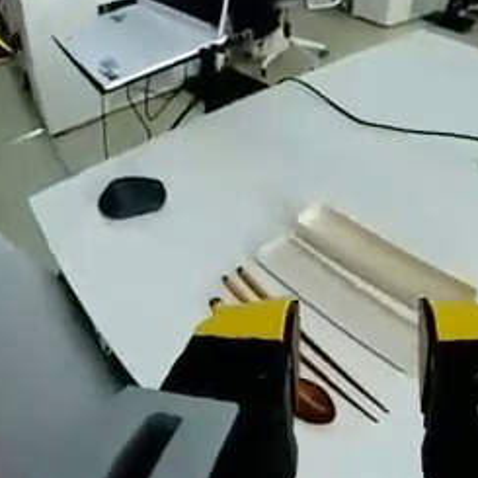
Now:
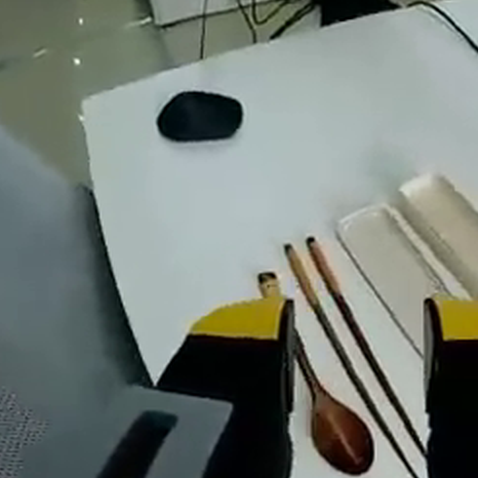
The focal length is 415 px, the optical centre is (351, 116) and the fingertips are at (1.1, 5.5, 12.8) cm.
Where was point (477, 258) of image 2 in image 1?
[369, 258]
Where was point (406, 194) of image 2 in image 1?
[304, 223]
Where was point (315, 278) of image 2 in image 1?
[250, 295]
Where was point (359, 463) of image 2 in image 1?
[326, 415]
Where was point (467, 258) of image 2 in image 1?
[362, 259]
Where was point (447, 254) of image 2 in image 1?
[345, 259]
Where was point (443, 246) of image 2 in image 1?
[341, 254]
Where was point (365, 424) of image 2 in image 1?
[322, 388]
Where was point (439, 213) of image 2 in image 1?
[332, 232]
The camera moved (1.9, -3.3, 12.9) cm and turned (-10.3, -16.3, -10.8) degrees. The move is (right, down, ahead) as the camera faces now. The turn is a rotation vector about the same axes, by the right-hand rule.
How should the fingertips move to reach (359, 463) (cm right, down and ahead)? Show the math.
Same point in image 1: (326, 415)
Lens distortion: too large to triangulate
Depth by eye ≈ 21.1 cm
Right of the camera ≈ 0.6 cm
Down from the camera ≈ 24.0 cm
Offset = (right, down, depth) - fingertips = (0.6, 24.0, 21.1) - (1.1, 5.5, 12.8) = (-0.5, 18.5, 8.3) cm
Would the fingertips close on that exact spot? no
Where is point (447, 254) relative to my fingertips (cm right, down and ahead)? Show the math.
Same point in image 1: (345, 259)
Lens distortion: large, but it has little effect on this depth
Corrected for the turn = (345, 259) rotated by (10.3, 16.3, 10.8) degrees = (443, 190)
Shift in y = 190 - 254 = -64 px
Pixels from centre = 190 - 116 = 74 px
Depth = (focal length · move down - pixels from centre · move ahead) / shift = (415 · (-3.3) - 74 · 12.9) / (-64) = (-1369.5 - 954.6) / (-64) = -2324.1 / (-64) = 36.3 cm
Right of the camera ≈ 9.0 cm
Down from the camera ≈ 12.8 cm
Offset = (right, down, depth) - fingertips = (9.0, 12.8, 36.3) - (1.1, 5.5, 12.8) = (7.9, 7.3, 23.5) cm
Would the fingertips close on that exact spot? no
